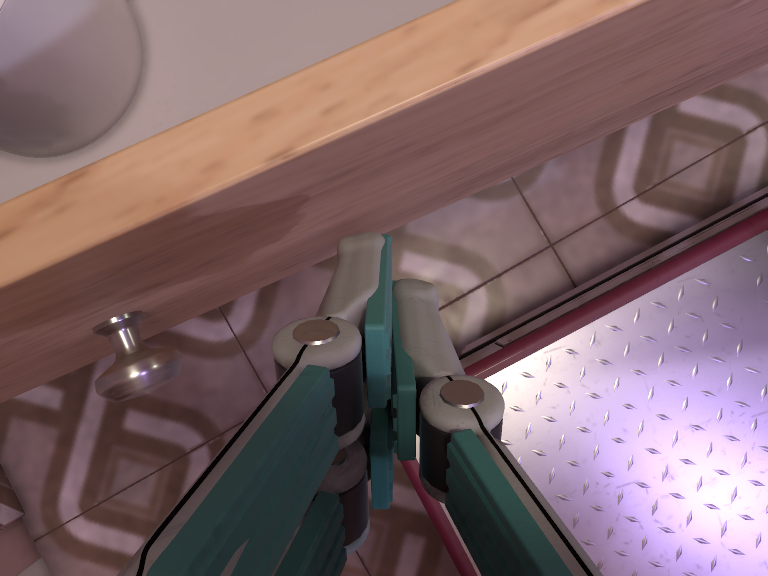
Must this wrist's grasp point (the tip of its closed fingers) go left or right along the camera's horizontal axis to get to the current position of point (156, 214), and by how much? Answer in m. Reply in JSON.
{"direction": "left", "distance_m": 0.053}

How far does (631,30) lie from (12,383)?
0.301 m

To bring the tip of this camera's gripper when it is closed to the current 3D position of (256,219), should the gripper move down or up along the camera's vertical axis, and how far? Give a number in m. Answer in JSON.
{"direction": "up", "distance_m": 0.033}

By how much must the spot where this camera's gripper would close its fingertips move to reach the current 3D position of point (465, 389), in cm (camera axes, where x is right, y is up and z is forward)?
(1.3, -0.5, -3.6)

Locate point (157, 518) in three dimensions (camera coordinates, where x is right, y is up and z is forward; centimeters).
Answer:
(-35.6, -36.3, 85.4)

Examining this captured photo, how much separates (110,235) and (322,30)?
21.7 cm

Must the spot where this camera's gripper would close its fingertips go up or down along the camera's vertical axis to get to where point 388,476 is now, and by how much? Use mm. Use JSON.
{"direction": "down", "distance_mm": 25}

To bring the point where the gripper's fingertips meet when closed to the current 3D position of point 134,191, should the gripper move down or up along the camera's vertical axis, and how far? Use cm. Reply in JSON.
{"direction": "up", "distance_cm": 3.4}

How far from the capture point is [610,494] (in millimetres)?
606

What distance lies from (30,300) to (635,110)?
0.894 feet

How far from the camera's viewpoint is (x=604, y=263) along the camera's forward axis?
848 millimetres

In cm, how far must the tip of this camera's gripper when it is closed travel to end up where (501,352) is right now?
50.7

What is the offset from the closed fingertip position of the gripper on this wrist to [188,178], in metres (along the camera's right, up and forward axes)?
(-0.045, 0.037, -0.011)

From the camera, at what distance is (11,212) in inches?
4.80

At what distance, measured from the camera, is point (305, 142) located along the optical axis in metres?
0.121

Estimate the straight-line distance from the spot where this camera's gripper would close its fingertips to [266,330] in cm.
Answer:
75.0

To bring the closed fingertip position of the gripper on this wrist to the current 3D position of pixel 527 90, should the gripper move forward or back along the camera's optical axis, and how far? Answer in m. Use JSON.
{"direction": "forward", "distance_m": 0.018}

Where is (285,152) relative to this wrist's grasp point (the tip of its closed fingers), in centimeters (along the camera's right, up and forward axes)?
(-2.3, 4.3, -1.1)

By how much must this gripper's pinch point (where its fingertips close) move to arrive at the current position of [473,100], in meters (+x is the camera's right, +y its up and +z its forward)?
(0.021, 0.060, 0.006)

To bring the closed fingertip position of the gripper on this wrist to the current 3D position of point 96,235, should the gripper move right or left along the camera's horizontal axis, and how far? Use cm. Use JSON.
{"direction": "left", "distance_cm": 6.6}
